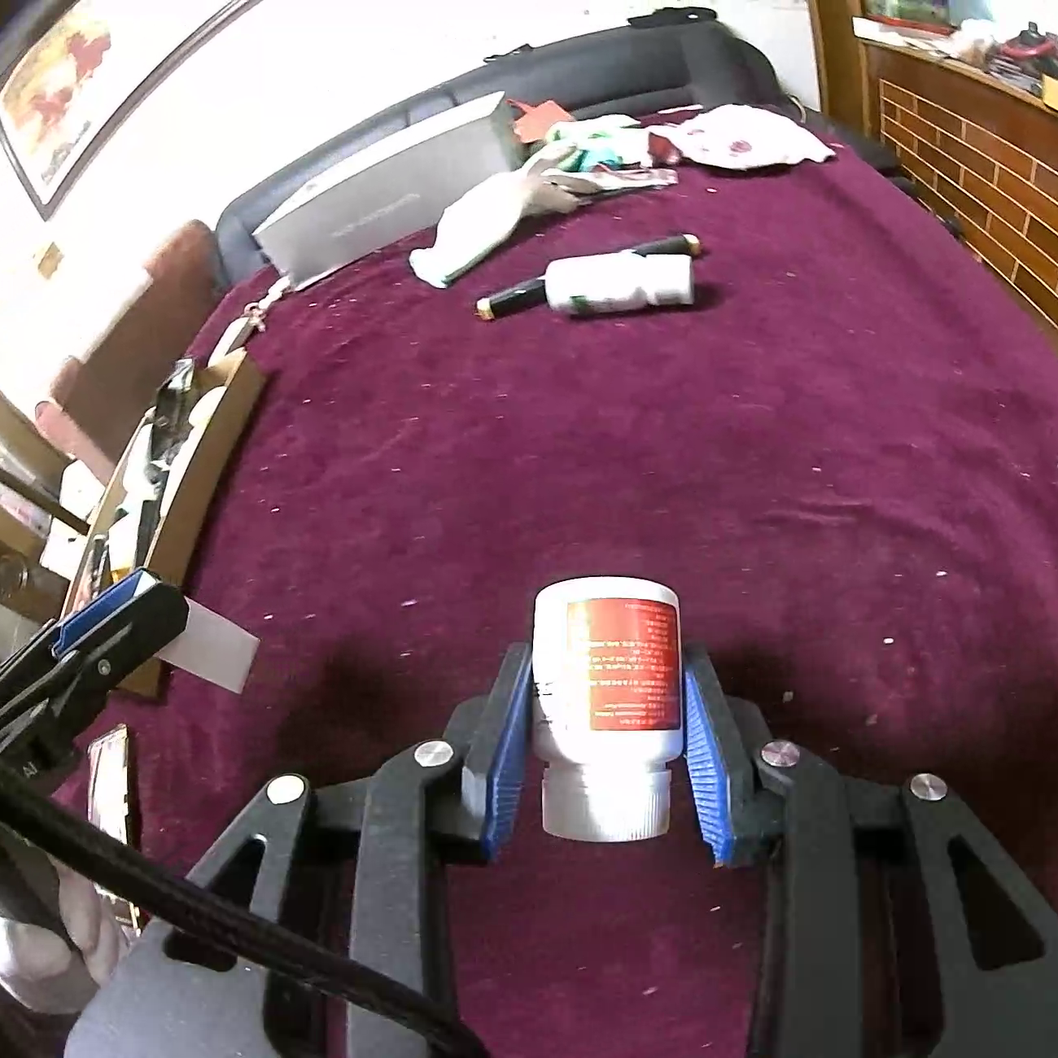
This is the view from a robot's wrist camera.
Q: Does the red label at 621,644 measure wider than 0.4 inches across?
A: Yes.
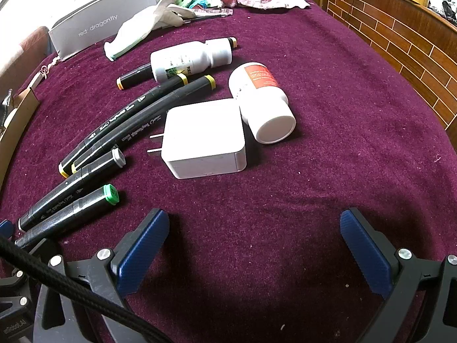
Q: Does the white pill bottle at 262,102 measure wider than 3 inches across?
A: No.
